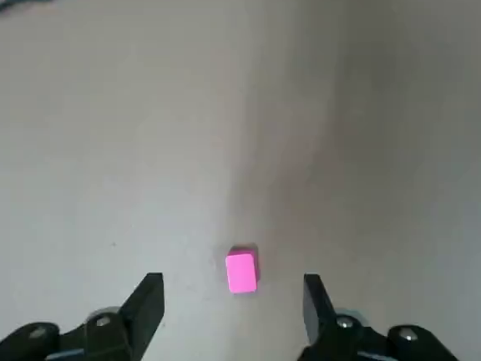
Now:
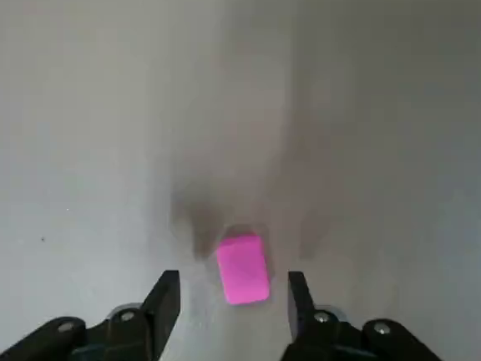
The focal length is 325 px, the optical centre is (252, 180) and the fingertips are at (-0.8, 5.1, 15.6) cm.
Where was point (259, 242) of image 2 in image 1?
[253, 254]
